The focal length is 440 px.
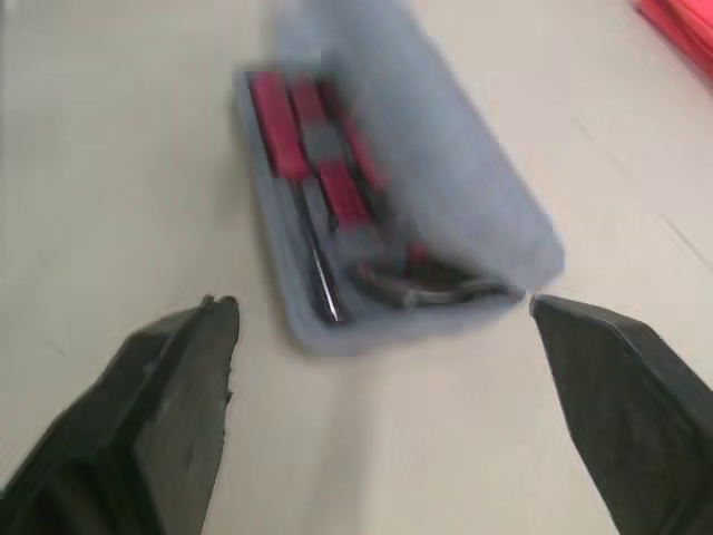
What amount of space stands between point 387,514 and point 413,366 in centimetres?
5.6

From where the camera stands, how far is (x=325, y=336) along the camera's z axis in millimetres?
179

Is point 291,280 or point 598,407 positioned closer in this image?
point 598,407

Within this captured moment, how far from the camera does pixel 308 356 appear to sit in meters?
0.178

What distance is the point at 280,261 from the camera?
198mm

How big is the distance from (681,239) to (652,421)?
0.285 meters

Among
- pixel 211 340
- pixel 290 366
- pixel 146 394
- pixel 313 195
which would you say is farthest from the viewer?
pixel 313 195

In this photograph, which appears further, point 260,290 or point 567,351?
point 260,290

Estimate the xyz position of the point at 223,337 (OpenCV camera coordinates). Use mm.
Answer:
(-28, 14, 91)

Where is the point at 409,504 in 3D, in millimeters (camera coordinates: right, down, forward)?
(19, 87, 158)

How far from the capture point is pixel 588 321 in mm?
77

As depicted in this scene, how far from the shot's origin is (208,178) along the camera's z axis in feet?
0.741

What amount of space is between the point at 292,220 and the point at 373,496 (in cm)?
12.4

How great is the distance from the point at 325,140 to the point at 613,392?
199 mm

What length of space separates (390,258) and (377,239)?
0.013m

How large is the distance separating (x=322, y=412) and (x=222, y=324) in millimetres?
91

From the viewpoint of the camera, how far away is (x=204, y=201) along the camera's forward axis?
21.7cm

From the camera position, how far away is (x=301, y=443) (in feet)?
0.530

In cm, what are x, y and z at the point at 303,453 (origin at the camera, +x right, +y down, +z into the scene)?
(-2.0, 6.8, 16.0)

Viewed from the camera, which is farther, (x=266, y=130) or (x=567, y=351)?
(x=266, y=130)

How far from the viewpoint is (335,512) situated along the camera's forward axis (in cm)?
15.3

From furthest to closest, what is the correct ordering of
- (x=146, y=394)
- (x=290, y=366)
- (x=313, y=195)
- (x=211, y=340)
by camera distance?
(x=313, y=195) → (x=290, y=366) → (x=211, y=340) → (x=146, y=394)

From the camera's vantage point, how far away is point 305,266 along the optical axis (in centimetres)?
19.5
